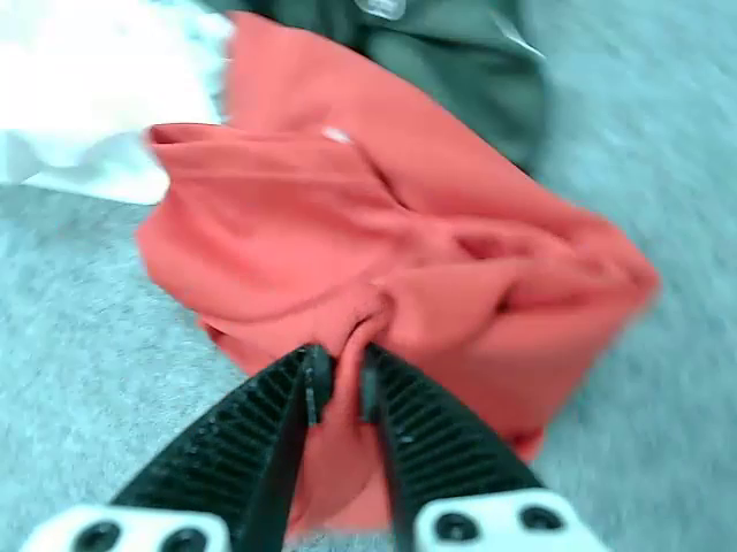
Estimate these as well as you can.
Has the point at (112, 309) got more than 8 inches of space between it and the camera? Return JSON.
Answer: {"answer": true}
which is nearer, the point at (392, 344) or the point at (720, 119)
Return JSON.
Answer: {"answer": "point at (392, 344)"}
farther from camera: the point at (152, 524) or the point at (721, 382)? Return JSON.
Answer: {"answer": "point at (721, 382)"}
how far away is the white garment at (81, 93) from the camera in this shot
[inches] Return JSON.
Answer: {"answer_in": 9.9}
